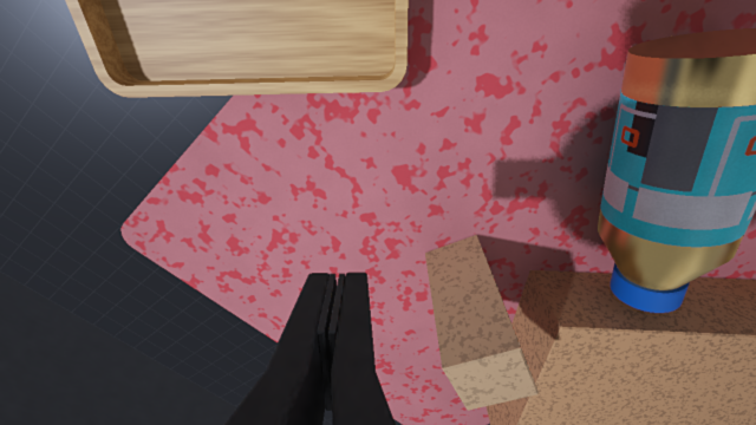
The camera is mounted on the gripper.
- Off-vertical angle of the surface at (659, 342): 90 deg
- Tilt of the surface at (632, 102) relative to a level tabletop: 89 deg
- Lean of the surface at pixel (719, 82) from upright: 60 deg
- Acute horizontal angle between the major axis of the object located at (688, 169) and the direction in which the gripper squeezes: 81 deg
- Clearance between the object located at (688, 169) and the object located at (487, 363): 5.4 cm
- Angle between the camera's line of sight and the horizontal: 59 deg
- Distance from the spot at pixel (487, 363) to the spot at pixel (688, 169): 10.0 cm
